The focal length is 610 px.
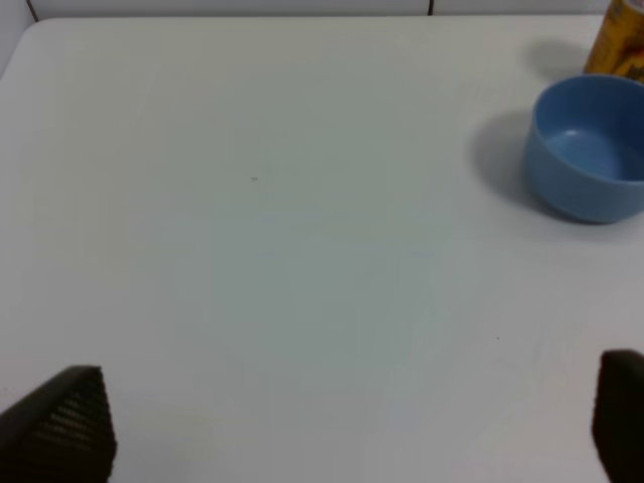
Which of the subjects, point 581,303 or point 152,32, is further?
point 152,32

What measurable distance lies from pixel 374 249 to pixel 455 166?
0.107m

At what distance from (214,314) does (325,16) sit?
13.87 inches

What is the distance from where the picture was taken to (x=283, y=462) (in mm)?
331

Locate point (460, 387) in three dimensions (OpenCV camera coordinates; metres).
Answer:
(0.078, 0.083, 0.358)

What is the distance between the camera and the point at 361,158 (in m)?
0.481

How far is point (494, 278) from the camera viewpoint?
0.409 metres

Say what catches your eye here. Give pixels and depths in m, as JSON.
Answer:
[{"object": "gold can", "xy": [623, 41], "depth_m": 0.466}]

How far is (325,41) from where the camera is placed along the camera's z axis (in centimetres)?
58.0

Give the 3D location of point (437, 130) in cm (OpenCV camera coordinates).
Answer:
(9.0, -9.4, 50.2)

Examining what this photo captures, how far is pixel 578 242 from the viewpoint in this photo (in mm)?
432

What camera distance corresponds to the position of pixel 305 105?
20.54 inches

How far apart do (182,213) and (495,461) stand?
0.265m

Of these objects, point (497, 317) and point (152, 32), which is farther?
point (152, 32)

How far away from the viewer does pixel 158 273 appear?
0.410 metres

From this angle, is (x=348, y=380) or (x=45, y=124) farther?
(x=45, y=124)

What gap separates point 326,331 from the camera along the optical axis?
1.253 ft

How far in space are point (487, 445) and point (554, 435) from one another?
1.52 inches
